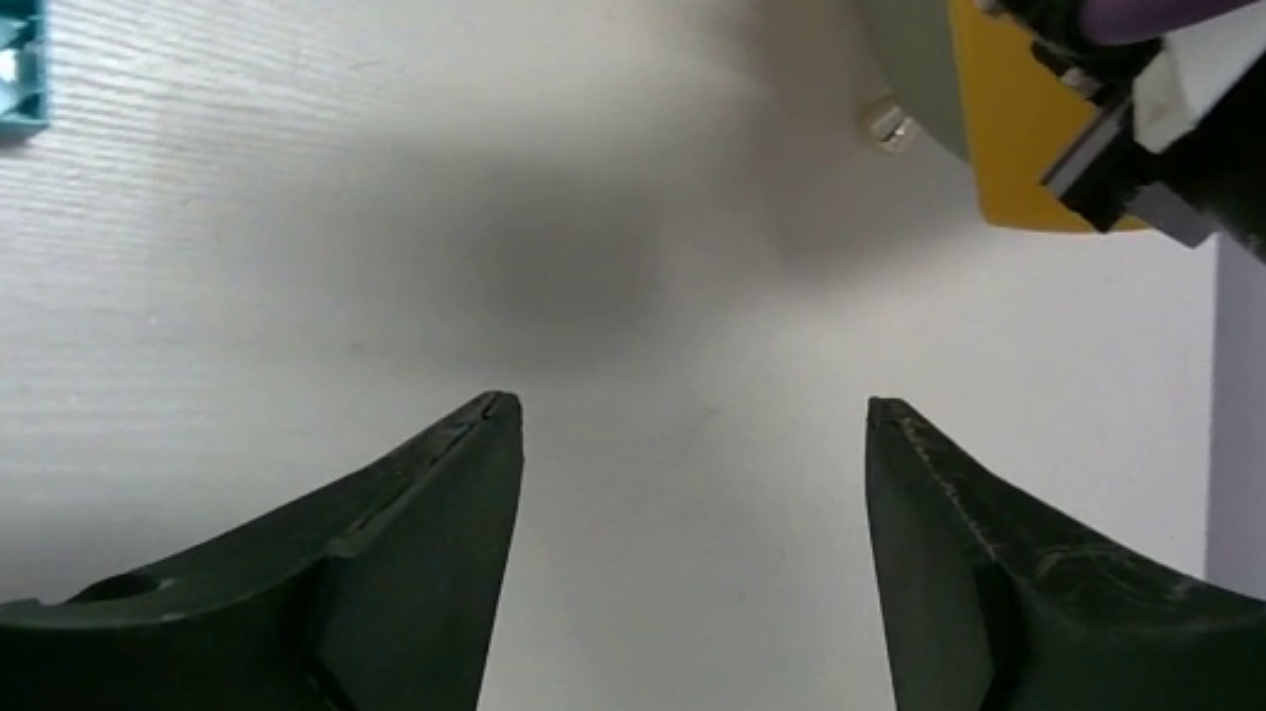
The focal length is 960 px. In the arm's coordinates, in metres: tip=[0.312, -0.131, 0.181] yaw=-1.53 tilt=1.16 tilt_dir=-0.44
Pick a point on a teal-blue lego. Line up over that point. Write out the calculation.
Teal-blue lego: at (1, 13)
Spot straight below the gripper: (274, 393)
Gap right in the image ≈ -0.069 m
Gap up in the image ≈ 0.085 m
Image right, in the arm's axes = (cos(yaw), sin(yaw)) = (cos(-1.53), sin(-1.53)) = (0.041, -0.999)
Image up, in the arm's axes = (-sin(yaw), cos(yaw)) = (0.999, 0.041)
Move = gap right · image right + gap up · image up = -0.069 · (0.041, -0.999) + 0.085 · (0.999, 0.041) = (0.082, 0.072) m
New position = tip + move = (0.312, -0.131) + (0.082, 0.072) = (0.394, -0.059) m
Length of the move = √(0.082² + 0.072²) = 0.109 m
Lined up already (within 0.02 m)? 0.109 ≥ 0.02, so no
